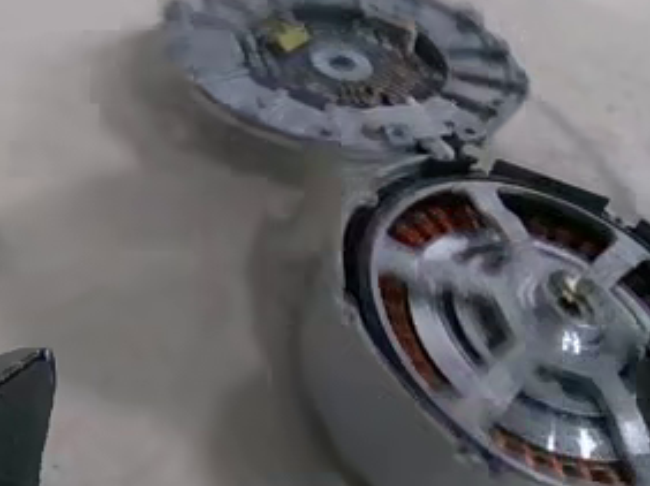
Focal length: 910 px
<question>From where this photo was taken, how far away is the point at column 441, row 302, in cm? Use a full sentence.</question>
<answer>In this image, the depth of the point at column 441, row 302 is roughly 16.8 cm.</answer>
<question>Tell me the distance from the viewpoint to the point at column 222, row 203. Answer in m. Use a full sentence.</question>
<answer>Along the camera's viewing axis, the point at column 222, row 203 is 0.207 m out.</answer>
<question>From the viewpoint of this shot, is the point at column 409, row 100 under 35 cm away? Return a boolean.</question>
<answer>true</answer>
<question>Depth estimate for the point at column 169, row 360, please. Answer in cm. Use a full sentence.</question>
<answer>The distance between the lens and the point at column 169, row 360 is 16.9 cm.</answer>
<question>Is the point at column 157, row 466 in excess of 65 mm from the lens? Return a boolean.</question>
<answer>true</answer>
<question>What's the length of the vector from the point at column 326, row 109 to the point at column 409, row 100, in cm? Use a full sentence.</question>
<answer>The point at column 409, row 100 lies at a distance from the point at column 326, row 109 of about 2.4 cm.</answer>
